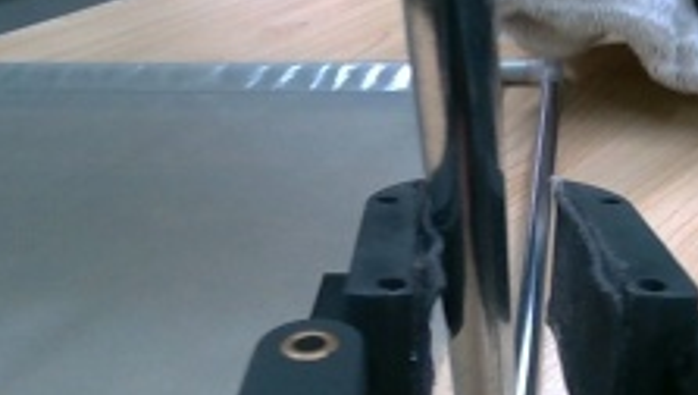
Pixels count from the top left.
**Question:** I'd like the distance from the camera to the corner post @ column 461, row 139. [m] A rough figure will do.
**Answer:** approx. 0.08 m

**Question:** Of pixel column 133, row 380 and pixel column 577, row 167, which has the smaller depth?
**Answer:** pixel column 133, row 380

**Question:** is pixel column 358, row 305 more distant from the lens than pixel column 286, row 126
**Answer:** no

**Question:** For my depth test, please say which of pixel column 82, row 192 and pixel column 568, row 296 is the farther object.
**Answer:** pixel column 82, row 192

**Question:** Tell me the distance from the camera to pixel column 61, row 214. [m] A rough figure will do.
**Answer:** approx. 0.31 m

**Question:** How far is pixel column 358, row 305 located from pixel column 286, row 126, in m? A rough figure will do.
**Answer:** approx. 0.27 m

